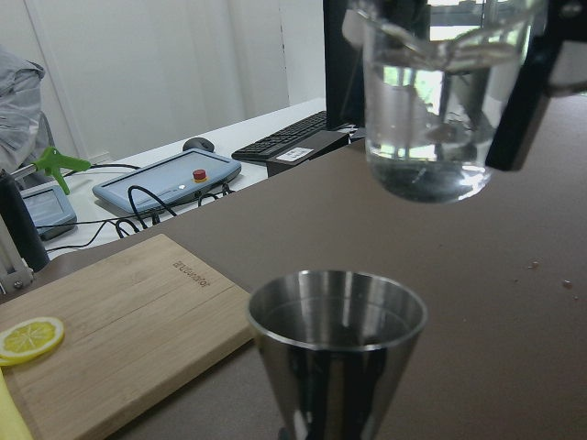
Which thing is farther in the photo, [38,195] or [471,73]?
[38,195]

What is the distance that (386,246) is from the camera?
0.525 m

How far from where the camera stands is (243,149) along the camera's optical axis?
1158 millimetres

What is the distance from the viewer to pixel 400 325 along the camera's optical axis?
0.121 meters

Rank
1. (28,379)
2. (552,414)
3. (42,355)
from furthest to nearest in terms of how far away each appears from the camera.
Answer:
(42,355) > (28,379) > (552,414)

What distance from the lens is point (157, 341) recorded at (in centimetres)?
39.2

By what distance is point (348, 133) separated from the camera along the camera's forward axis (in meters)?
1.080

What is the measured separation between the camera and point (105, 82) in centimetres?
233.4

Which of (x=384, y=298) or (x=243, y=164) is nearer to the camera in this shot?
(x=384, y=298)

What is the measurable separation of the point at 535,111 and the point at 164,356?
0.347m

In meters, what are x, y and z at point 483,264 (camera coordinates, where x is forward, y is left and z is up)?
(0.474, -0.211, -0.047)

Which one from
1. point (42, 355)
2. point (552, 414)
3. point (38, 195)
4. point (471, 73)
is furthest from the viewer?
point (38, 195)

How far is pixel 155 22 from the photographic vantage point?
2406mm

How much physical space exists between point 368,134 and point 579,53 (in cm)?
6.5

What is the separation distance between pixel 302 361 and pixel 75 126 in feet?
8.406

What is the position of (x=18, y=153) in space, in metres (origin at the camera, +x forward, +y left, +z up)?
(1.061, 0.687, 0.172)

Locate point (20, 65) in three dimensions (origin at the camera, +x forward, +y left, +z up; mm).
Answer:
(1152, 742, 427)

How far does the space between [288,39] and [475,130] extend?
7.346 feet

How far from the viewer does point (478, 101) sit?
11.3 centimetres

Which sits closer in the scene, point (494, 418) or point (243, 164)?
point (494, 418)

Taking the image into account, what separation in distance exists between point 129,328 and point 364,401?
14.30 inches

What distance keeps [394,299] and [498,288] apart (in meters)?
0.362

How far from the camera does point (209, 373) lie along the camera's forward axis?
1.227 feet
